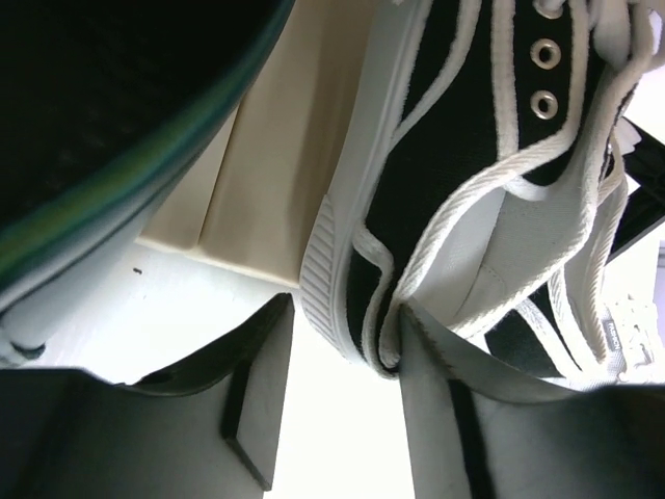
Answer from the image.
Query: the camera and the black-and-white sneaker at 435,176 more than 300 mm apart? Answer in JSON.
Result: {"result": false}
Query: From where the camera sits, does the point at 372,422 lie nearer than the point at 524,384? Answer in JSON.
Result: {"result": false}
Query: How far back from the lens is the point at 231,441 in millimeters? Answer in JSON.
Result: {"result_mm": 75}
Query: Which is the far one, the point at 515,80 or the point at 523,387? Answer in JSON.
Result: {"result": "point at 515,80"}
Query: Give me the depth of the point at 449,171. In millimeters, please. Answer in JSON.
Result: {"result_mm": 120}
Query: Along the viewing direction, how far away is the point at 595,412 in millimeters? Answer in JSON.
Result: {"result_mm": 36}
